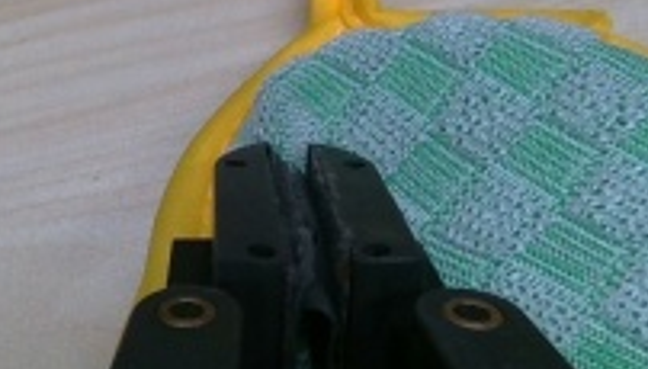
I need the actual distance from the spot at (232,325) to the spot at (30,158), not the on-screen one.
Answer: ~9.1 centimetres.
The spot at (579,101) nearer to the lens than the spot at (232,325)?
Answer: No.
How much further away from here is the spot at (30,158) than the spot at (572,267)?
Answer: ~3.4 centimetres.
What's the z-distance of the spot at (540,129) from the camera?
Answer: ~11.3 centimetres.
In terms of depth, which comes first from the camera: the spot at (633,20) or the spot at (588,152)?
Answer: The spot at (588,152).
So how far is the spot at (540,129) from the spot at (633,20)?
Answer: ~5.9 centimetres.
